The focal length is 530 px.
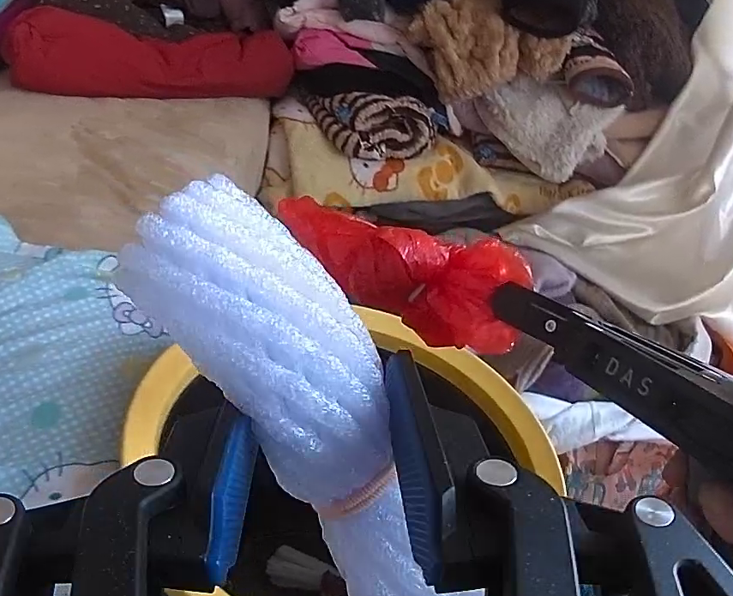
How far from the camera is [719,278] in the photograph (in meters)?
0.706

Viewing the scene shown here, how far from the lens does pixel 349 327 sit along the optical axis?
113 mm

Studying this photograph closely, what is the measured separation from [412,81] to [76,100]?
57.1 centimetres

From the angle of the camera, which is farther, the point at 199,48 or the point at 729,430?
the point at 199,48

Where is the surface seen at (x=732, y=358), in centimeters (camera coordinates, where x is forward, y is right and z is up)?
(67.6, 57.2, -10.7)

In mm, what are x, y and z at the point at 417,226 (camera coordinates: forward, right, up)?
(950, 92, 128)

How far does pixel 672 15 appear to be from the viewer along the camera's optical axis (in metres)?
0.864

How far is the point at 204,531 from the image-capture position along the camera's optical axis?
6.9 centimetres

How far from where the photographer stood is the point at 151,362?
0.348 meters

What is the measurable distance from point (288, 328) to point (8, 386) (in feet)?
0.912

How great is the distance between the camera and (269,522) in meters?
0.464

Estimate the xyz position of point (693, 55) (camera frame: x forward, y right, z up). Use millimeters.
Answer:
(858, 697, 478)

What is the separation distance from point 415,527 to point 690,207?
89.9 cm

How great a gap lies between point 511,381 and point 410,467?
1.745 feet

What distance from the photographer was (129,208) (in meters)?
0.490

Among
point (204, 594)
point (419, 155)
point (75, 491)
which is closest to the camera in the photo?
point (204, 594)

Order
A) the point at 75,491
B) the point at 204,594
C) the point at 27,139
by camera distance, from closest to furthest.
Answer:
the point at 204,594 → the point at 75,491 → the point at 27,139

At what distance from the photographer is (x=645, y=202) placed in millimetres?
823

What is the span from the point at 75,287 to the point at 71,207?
0.154m

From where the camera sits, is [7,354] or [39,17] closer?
[7,354]

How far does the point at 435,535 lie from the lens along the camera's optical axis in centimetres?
6.9

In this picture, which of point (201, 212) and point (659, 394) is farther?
point (659, 394)

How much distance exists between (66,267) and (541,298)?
1.087ft
